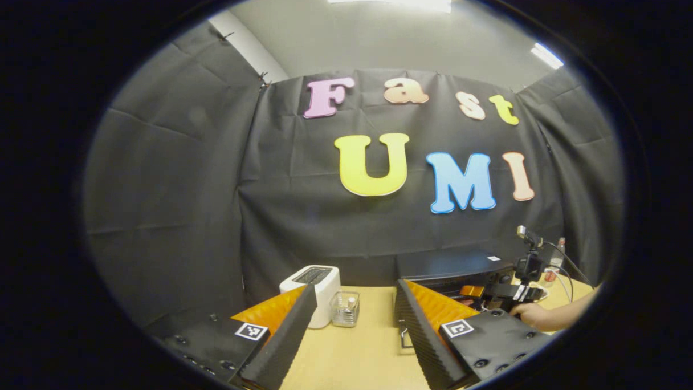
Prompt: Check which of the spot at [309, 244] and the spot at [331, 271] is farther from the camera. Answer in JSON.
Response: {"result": "spot at [309, 244]"}

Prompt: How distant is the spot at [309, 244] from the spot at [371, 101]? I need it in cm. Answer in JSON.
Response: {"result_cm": 92.1}

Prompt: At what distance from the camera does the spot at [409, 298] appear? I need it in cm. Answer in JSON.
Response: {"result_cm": 10.2}

